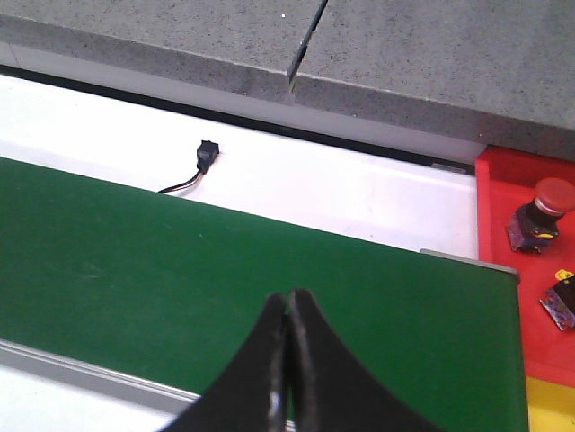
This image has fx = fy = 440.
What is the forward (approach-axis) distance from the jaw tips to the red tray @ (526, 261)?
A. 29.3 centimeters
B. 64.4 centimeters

A

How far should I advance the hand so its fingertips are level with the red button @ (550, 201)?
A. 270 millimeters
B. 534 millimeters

A

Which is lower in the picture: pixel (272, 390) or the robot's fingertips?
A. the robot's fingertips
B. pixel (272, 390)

B

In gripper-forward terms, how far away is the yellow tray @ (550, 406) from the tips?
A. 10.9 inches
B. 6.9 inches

B

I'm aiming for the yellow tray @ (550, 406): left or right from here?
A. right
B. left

A

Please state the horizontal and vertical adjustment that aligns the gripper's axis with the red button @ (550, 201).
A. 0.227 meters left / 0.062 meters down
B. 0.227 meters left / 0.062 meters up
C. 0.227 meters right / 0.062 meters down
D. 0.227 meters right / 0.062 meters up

C

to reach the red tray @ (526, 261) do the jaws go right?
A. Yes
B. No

A

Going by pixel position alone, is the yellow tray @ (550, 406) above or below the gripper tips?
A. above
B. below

B

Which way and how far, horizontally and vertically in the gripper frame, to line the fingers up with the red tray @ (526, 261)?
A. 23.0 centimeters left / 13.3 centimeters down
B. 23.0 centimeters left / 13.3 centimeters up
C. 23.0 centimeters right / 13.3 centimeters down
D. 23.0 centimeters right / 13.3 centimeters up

C

